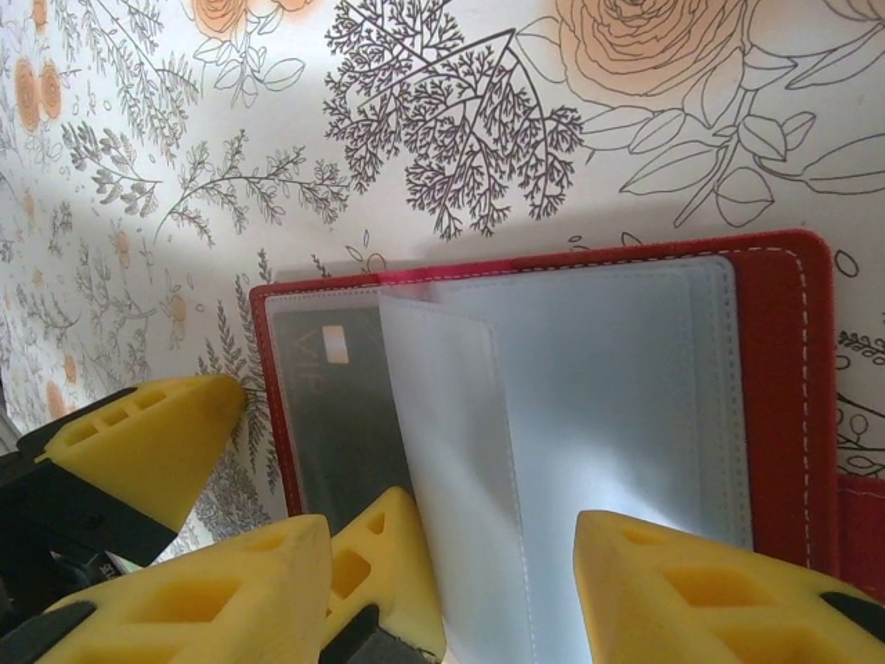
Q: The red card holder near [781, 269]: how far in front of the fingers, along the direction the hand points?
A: 1.4 centimetres more.
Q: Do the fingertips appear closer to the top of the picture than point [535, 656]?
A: Yes.
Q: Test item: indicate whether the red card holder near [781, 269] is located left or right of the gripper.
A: Right, no doubt.
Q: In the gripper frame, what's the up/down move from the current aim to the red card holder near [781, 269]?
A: Offset is 4.4 centimetres up.
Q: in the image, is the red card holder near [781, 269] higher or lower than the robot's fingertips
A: The red card holder near [781, 269] is higher in the image.
